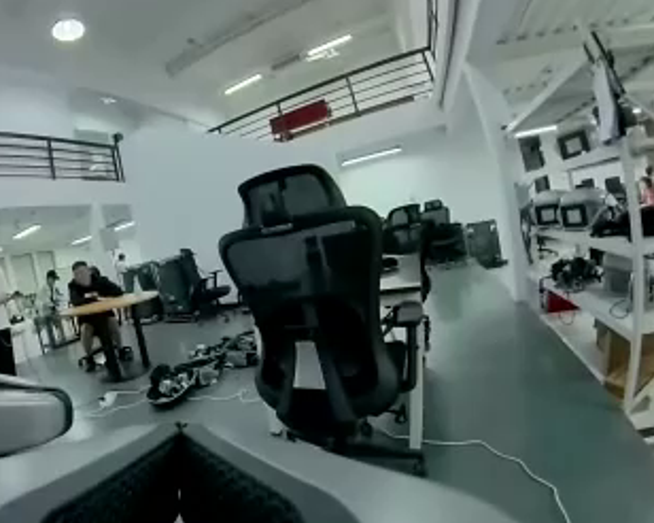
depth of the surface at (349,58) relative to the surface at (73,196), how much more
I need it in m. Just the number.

4.2

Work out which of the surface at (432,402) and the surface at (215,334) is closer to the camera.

surface at (432,402)

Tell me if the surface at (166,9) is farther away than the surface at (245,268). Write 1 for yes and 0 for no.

1

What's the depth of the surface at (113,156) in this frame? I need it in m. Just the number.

5.4

